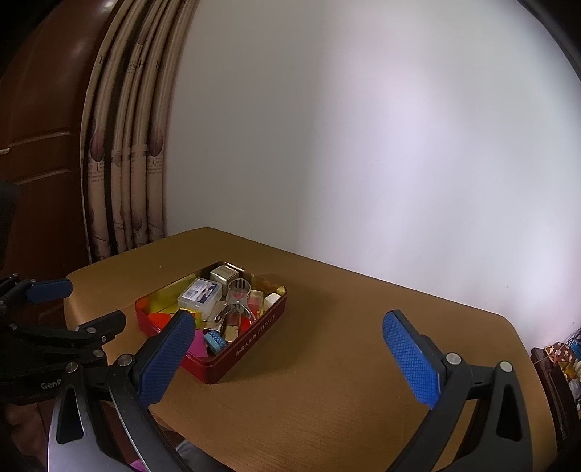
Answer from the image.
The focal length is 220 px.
the tin at (251, 338) range from camera ... 32 cm
depth to the spot at (381, 252) ... 64 cm
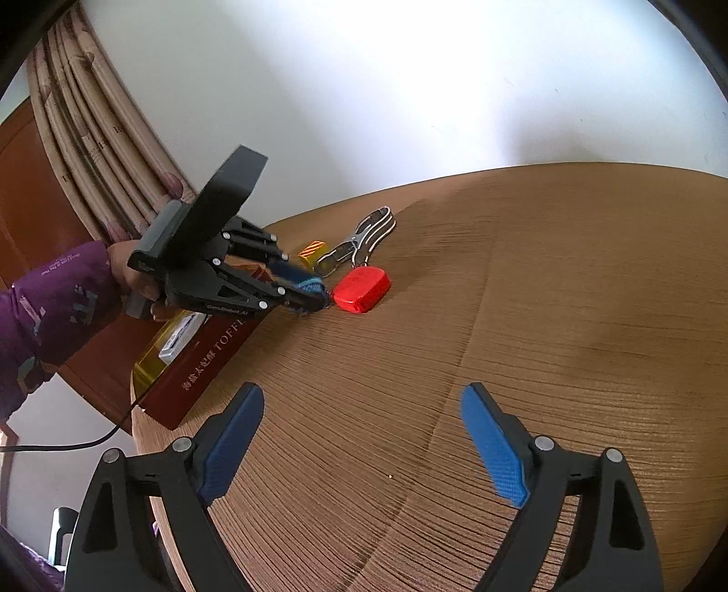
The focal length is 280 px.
the spot at (362, 160) range from camera ... 49 cm
depth to the dark red box at (205, 360) ... 28 cm
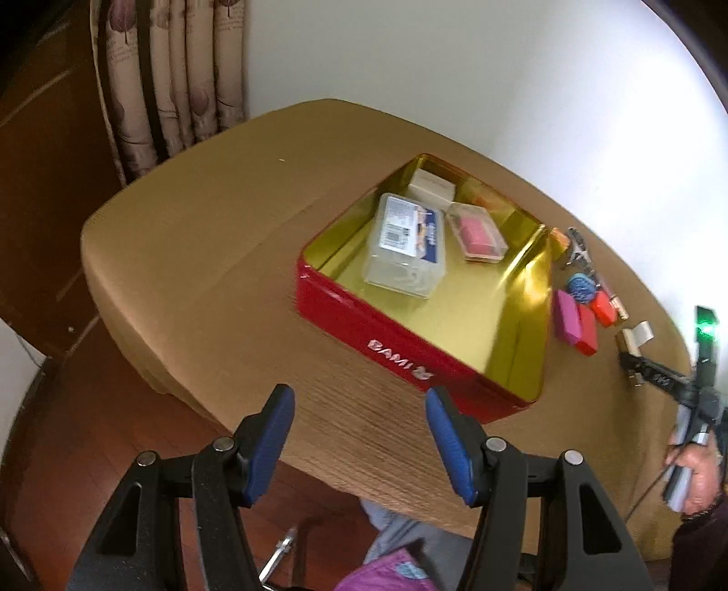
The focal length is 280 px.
the white box at (430, 186) range from camera ... 26 cm
depth to the red tin box at (387, 336) ... 18 cm
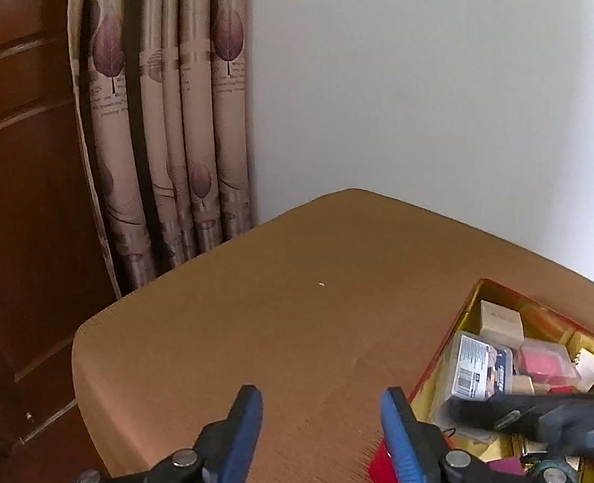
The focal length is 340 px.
the brown table at (271, 335) range from camera ... 33 cm
depth to the patterned curtain at (172, 144) ... 73 cm
